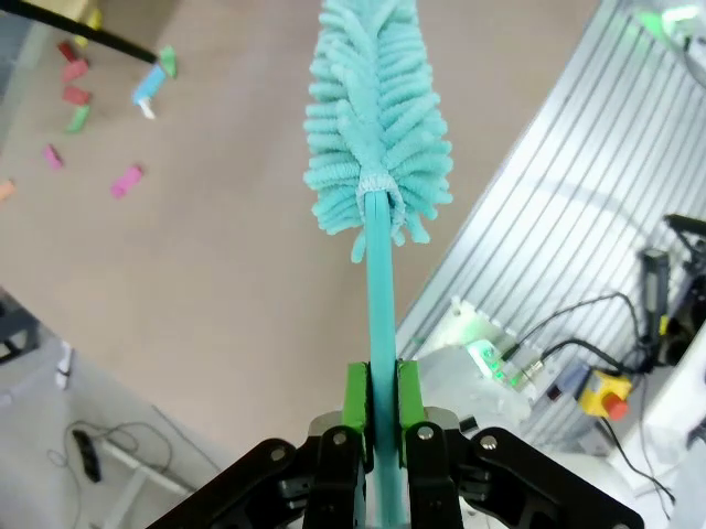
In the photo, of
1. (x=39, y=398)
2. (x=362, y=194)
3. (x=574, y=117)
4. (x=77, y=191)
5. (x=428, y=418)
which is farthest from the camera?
(x=39, y=398)

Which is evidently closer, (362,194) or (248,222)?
(362,194)

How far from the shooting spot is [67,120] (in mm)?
384

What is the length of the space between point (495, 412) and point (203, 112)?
1.600ft

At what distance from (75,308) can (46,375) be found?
1.569 m

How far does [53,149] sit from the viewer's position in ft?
1.289

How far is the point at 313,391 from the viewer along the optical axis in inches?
18.82

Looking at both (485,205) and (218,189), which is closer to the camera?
(218,189)

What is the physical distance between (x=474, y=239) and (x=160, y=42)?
0.493 meters

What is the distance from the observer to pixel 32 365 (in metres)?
1.449

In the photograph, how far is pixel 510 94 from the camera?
1.255ft

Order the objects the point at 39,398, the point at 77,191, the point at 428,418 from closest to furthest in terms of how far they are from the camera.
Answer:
the point at 428,418, the point at 77,191, the point at 39,398

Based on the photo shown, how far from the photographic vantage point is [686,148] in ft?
1.706

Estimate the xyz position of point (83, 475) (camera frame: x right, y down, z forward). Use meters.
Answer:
(-1.527, 1.134, 1.640)

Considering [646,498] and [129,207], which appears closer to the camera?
[129,207]

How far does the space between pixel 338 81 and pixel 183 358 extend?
16.42 inches

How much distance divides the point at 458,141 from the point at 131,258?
39.9cm

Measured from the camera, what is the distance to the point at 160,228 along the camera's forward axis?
16.68 inches

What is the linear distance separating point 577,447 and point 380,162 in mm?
773

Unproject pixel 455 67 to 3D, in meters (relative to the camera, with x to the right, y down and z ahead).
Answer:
(0.102, -0.214, 0.377)

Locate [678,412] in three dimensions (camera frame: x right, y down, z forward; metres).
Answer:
(0.594, 0.262, 0.537)

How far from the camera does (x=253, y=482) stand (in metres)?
0.088

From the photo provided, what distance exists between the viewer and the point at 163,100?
1.259 ft
